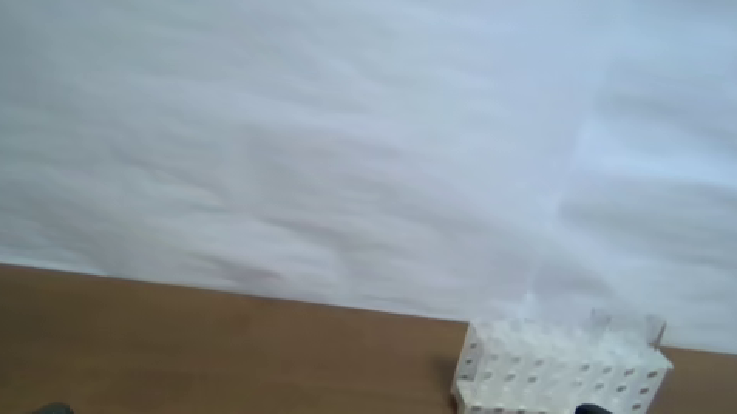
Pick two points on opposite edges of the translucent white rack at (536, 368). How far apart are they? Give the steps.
Real span ≈ 18.8 cm
Opposite edges: (458, 369), (662, 380)
Span in pixels = √((662 − 458)² + (380 − 369)²) = 204 px
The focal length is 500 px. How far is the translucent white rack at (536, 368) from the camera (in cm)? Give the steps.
Distance = focal length × real span ÷ span in pixels = 500 × 18.8 ÷ 204 = 46.1 cm
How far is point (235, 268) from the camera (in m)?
0.65
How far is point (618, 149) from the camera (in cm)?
57.8
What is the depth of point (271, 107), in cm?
56.9
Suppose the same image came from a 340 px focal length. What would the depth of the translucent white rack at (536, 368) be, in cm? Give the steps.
Distance = focal length × real span ÷ span in pixels = 340 × 18.8 ÷ 204 = 31.3 cm
